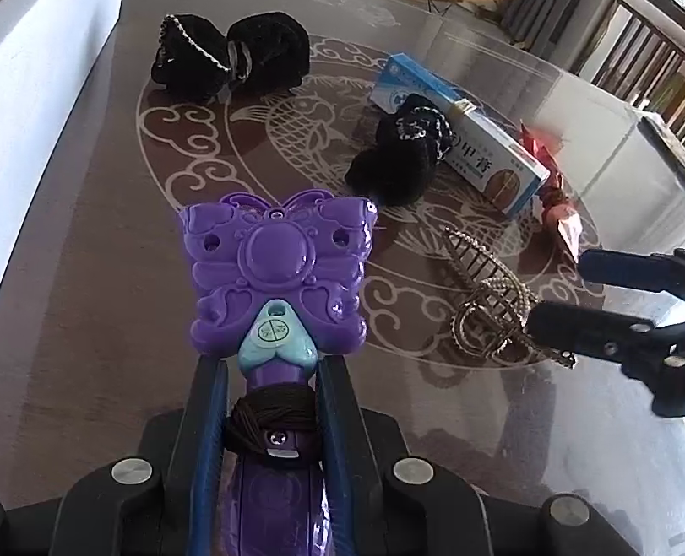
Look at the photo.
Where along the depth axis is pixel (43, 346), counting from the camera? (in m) Roughly 0.180 m from the viewpoint.
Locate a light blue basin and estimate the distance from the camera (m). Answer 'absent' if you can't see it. absent
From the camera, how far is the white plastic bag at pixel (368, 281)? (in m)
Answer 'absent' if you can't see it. absent
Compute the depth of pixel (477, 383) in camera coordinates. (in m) About 0.259 m from the camera.
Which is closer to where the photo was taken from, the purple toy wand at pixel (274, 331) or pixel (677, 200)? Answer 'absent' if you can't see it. The purple toy wand at pixel (274, 331) is nearer.
